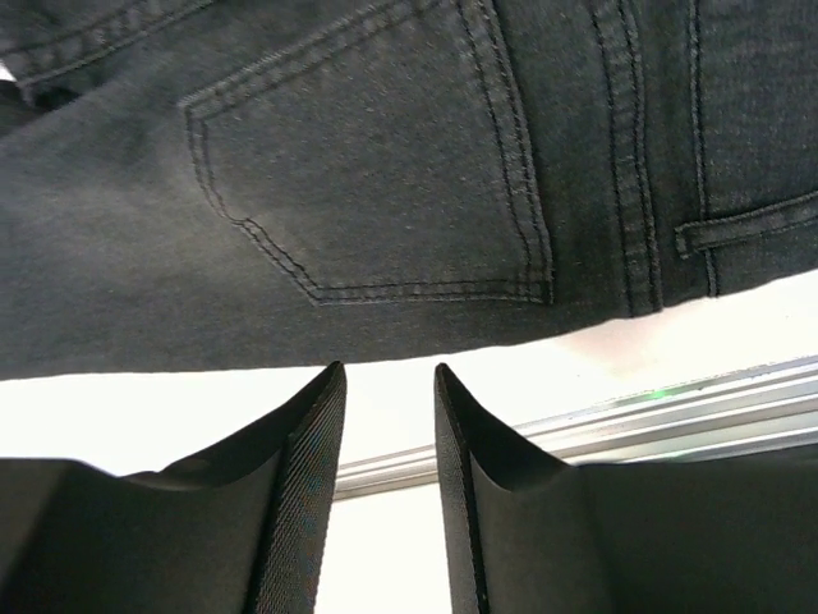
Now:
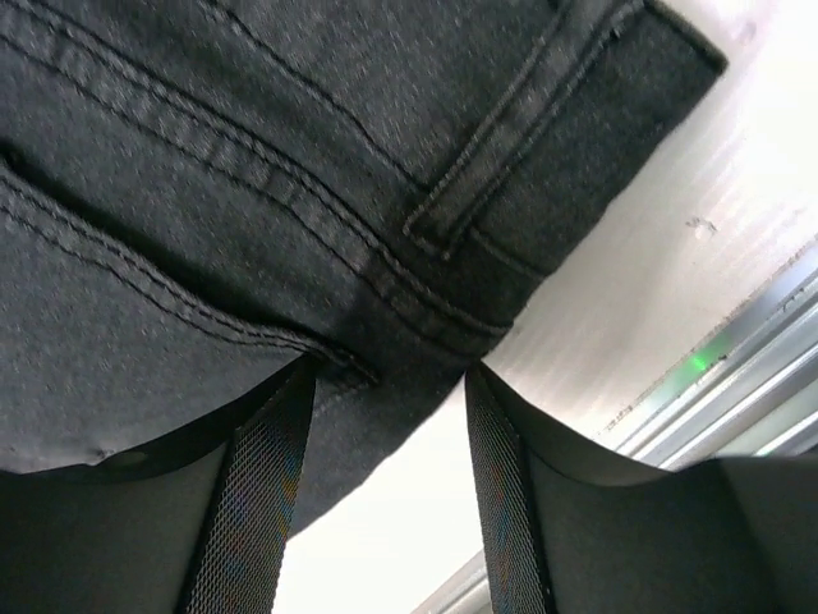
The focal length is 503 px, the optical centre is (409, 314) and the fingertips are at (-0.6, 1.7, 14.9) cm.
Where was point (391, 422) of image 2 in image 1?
[534, 331]
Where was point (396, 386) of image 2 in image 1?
[569, 312]
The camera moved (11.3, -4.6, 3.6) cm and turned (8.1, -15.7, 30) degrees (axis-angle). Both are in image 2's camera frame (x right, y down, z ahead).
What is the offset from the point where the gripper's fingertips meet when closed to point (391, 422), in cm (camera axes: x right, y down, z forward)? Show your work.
Same point in image 1: (534, 331)
Lens distortion: small
With the camera's turn undone = (534, 331) rotated by (-8.1, 15.7, -30) degrees = (700, 294)
Disparity in x = 700 - 391 = 309 px
Pixels from centre = 700 - 409 = 291 px
Depth = (focal length × move right - pixels from centre × move ahead) / disparity = (503 × 11.3 - 291 × 3.6) / 309 = (5683.9 - 1047.6) / 309 = 4636.3 / 309 = 15.0 cm
Right of the camera = (x - centre x) × depth / focal length = (391 - 409) × 15.0 / 503 = -0.5 cm
Down from the camera = (y - centre y) × depth / focal length = (422 - 314) × 15.0 / 503 = 3.2 cm
From the fingertips = (right, down, depth) - fingertips = (-0.5, 3.2, 15.0) - (-0.6, 1.7, 14.9) = (0.1, 1.5, 0.1) cm
Between the fingers? maybe
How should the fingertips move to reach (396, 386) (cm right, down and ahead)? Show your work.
Same point in image 1: (569, 312)
Lens distortion: small
With the camera's turn undone = (569, 312) rotated by (-8.1, 15.7, -30) degrees = (725, 256)
Disparity in x = 725 - 396 = 329 px
Pixels from centre = 725 - 409 = 316 px
Depth = (focal length × move right - pixels from centre × move ahead) / disparity = (503 × 11.3 - 316 × 3.6) / 329 = (5683.9 - 1137.6) / 329 = 4546.3 / 329 = 13.8 cm
Right of the camera = (x - centre x) × depth / focal length = (396 - 409) × 13.8 / 503 = -0.4 cm
Down from the camera = (y - centre y) × depth / focal length = (386 - 314) × 13.8 / 503 = 2.0 cm
From the fingertips = (right, down, depth) - fingertips = (-0.4, 2.0, 13.8) - (-0.6, 1.7, 14.9) = (0.2, 0.3, -1.1) cm
Between the fingers? yes
